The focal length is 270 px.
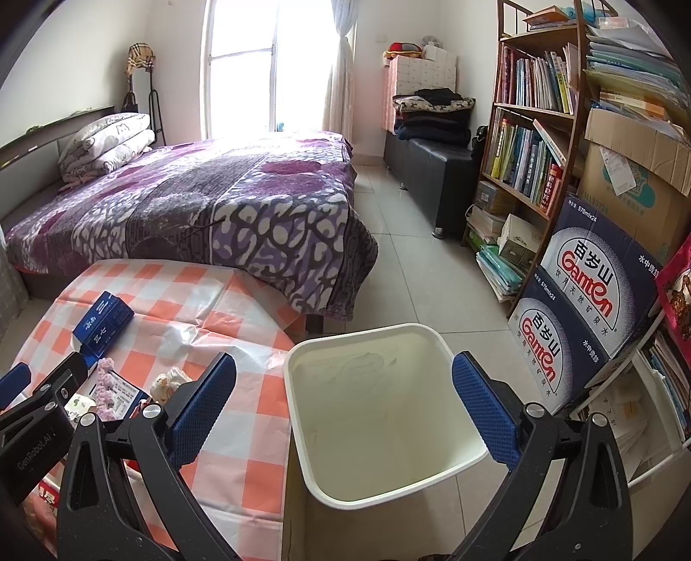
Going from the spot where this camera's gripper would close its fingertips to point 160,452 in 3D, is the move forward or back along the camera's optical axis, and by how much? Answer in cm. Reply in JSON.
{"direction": "back", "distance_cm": 8.4}

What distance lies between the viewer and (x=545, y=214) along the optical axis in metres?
0.582

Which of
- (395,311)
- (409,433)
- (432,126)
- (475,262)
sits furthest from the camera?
(432,126)

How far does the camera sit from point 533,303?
62.7cm

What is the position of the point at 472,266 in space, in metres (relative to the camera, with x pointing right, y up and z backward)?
(0.525, 0.064, -1.019)

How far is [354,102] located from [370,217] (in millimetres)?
1388

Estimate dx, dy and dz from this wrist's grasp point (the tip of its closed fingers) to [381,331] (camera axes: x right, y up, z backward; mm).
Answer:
(49, -33, -241)

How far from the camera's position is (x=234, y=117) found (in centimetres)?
208.6

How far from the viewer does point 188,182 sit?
2.034 feet

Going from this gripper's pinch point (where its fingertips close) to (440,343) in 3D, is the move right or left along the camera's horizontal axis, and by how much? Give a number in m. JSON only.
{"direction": "right", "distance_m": 0.134}

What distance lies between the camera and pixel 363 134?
215.6 cm

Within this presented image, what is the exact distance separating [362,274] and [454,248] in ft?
2.374

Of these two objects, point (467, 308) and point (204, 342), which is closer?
point (204, 342)

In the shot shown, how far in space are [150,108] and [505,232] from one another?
10.252 ft

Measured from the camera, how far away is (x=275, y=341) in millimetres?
377

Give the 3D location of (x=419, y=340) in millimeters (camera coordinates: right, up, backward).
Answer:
(111, -89, -387)

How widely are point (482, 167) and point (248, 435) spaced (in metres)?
1.154

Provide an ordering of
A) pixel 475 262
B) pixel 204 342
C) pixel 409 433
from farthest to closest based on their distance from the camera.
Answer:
pixel 475 262, pixel 409 433, pixel 204 342

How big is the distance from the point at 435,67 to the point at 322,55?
106.2cm

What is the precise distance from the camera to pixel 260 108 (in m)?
2.058

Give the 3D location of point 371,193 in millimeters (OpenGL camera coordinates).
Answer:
(167, 571, -1657)

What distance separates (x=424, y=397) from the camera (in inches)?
15.59

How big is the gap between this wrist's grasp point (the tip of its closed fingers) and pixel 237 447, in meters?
0.202

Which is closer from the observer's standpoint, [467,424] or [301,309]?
[467,424]

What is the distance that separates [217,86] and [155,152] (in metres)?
1.045

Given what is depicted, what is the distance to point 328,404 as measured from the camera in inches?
17.42

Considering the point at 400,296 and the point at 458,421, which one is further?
the point at 400,296
